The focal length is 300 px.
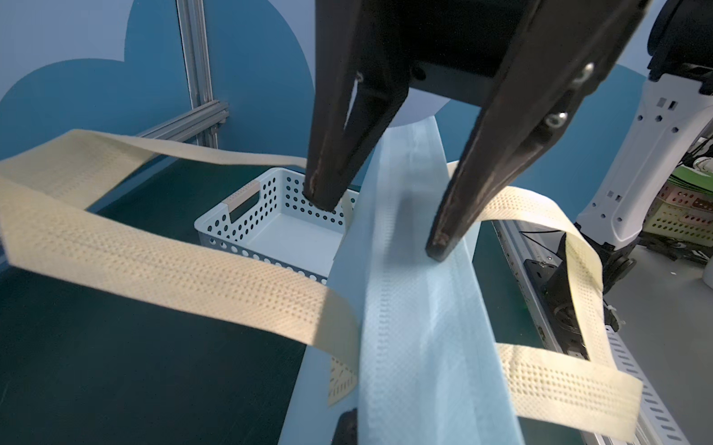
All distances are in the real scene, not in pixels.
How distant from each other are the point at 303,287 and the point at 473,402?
5.2 cm

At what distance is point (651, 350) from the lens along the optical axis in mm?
438

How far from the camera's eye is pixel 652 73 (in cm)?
35.2

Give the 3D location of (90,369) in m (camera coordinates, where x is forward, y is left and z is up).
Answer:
(0.292, 0.252, -0.131)

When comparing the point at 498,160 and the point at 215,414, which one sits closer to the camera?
the point at 498,160

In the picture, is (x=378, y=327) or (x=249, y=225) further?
(x=249, y=225)

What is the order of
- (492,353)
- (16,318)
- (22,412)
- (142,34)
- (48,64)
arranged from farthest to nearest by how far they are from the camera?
(142,34)
(48,64)
(16,318)
(22,412)
(492,353)

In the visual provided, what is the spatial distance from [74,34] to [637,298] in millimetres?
988

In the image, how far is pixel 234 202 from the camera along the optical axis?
0.425m

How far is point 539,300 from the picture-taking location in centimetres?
48.3

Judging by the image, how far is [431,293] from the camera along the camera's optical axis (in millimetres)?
93

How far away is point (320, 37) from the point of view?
3.72 inches

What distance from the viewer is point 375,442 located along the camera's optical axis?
6.4cm

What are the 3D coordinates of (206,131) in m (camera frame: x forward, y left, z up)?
(0.714, 0.338, 0.191)

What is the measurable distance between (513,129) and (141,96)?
65.3cm

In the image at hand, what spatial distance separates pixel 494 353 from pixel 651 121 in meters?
0.445

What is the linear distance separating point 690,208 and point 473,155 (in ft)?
3.308

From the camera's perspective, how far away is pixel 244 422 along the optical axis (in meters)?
0.276

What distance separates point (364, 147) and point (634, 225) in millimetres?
451

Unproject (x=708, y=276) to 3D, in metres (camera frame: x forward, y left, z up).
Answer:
(0.624, -0.780, -0.111)

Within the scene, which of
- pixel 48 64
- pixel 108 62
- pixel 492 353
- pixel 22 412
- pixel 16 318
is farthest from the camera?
pixel 108 62

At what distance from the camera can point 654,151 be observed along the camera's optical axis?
35.4cm
